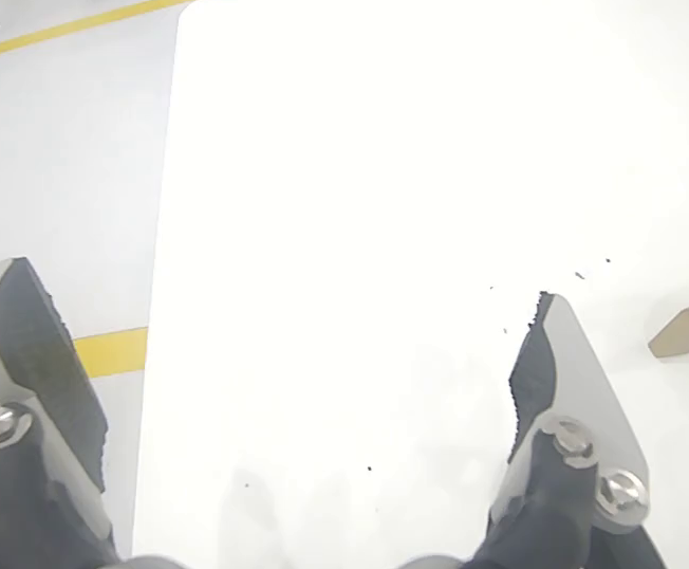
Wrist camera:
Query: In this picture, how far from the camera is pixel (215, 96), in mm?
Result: 369
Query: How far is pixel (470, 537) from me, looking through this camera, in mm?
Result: 210
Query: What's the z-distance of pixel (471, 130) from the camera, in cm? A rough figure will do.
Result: 32
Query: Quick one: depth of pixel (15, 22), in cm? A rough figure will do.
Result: 202
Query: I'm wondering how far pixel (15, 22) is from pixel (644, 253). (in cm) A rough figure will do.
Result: 261
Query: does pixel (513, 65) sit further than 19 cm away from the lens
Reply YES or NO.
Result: YES
